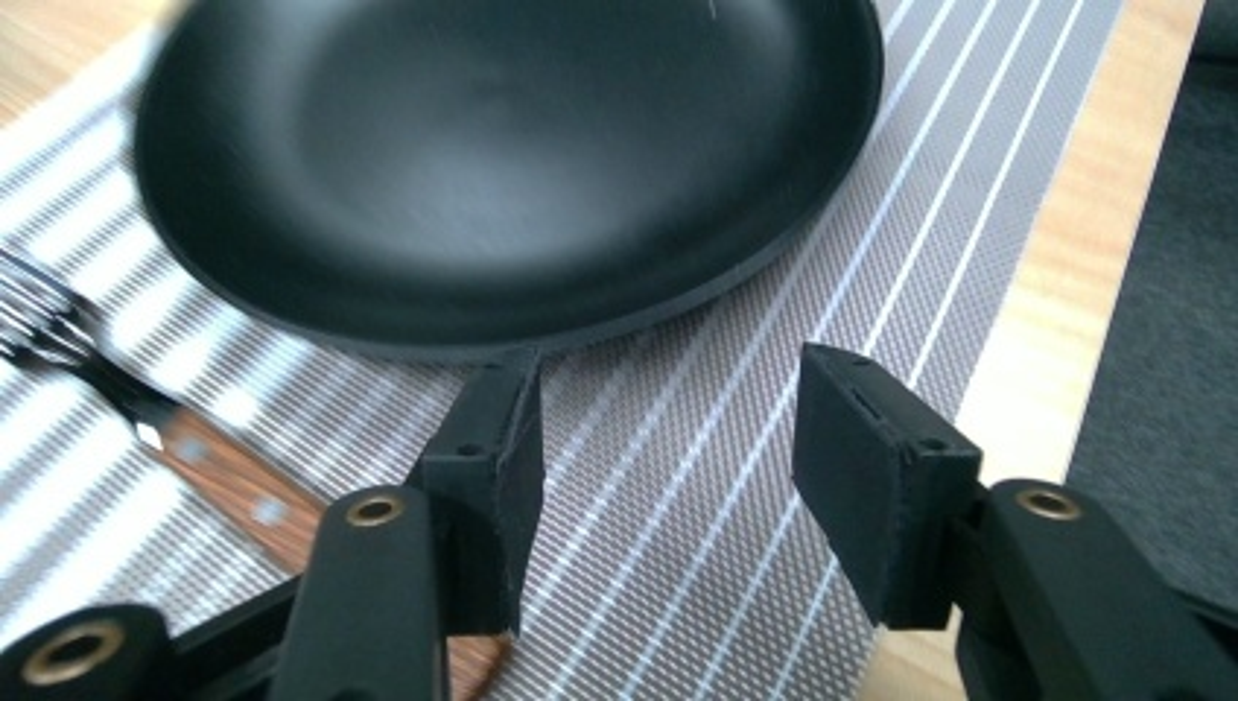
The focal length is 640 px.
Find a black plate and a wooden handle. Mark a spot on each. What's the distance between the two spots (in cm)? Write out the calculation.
Black plate: at (456, 179), depth ≈ 19.4 cm
Wooden handle: at (270, 503), depth ≈ 15.2 cm
Difference across the image ≈ 9.5 cm
Depth difference = 19.4 − 15.2 = 4.2 cm
Straight-line distance = √(difference across the image² + depth difference²) = √(9.5² + 4.2²) = 10.4 cm
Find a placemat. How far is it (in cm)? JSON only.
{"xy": [690, 603], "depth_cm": 14.1}
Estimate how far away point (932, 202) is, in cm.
18.8
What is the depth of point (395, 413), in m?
0.166
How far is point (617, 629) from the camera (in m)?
0.139
